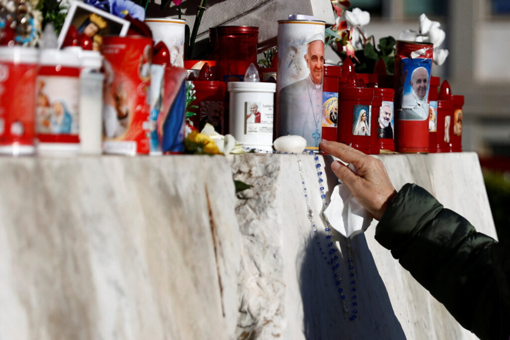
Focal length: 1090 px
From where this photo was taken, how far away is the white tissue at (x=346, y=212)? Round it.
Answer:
205 cm.
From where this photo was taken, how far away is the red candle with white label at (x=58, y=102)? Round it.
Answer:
157 cm.
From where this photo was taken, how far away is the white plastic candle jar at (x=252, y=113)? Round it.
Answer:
204 cm.
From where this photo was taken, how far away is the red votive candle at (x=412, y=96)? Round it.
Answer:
240 cm.
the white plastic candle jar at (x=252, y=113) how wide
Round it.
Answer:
That'd be about 8 cm.
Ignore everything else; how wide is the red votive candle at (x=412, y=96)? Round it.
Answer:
About 7 cm.
